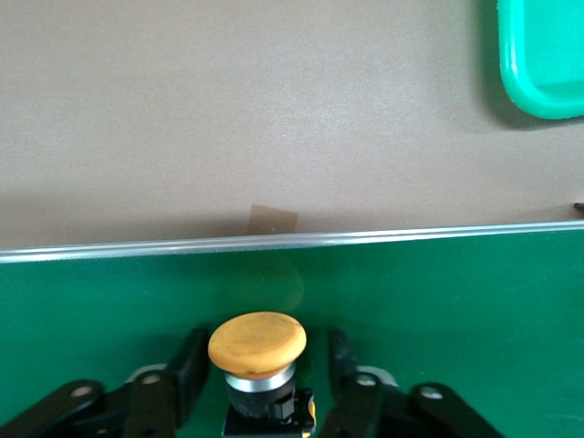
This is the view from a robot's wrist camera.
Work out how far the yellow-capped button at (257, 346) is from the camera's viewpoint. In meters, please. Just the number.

0.131

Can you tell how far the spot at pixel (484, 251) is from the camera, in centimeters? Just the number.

15.2

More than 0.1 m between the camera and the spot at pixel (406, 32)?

yes

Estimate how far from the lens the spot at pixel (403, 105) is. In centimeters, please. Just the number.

21.2

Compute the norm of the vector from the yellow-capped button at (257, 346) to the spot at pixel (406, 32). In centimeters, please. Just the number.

19.2

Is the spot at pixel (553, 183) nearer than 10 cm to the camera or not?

no

